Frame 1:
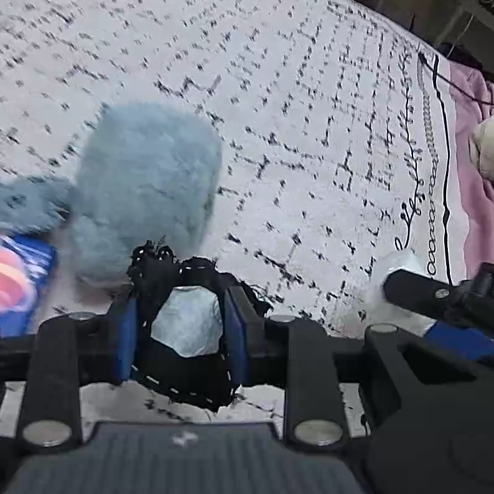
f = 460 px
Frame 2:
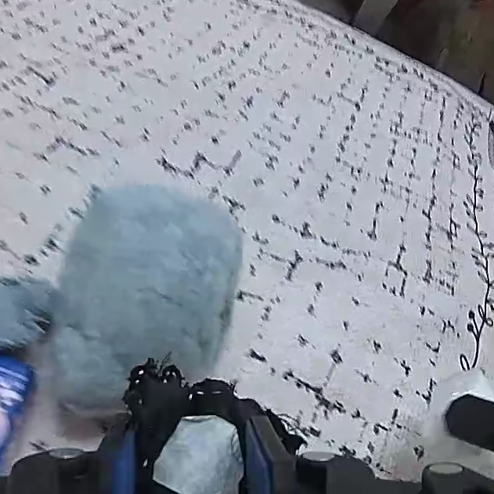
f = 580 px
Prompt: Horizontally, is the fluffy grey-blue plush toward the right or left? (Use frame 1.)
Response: Left.

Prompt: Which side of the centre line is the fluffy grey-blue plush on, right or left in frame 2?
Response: Left.

